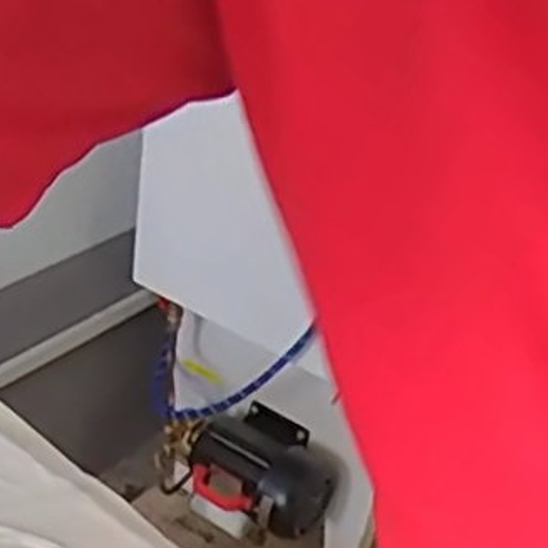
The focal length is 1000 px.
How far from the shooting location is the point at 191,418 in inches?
60.69

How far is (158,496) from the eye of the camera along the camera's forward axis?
5.674 ft

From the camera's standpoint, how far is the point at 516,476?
0.907 feet

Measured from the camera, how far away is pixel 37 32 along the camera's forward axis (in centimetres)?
20.5

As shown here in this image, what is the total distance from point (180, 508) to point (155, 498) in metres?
0.048

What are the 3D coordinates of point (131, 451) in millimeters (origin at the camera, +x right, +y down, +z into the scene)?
(-269, 336, 1863)

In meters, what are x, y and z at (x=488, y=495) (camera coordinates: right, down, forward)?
(0.061, 0.063, 0.282)

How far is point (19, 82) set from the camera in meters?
0.212

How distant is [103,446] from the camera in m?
1.772

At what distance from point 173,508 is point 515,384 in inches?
60.17

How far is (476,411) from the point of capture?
0.271 m

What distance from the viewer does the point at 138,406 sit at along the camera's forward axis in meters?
1.804

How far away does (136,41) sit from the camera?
0.221 m

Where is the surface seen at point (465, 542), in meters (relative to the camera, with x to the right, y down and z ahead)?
(0.057, 0.080, 0.295)
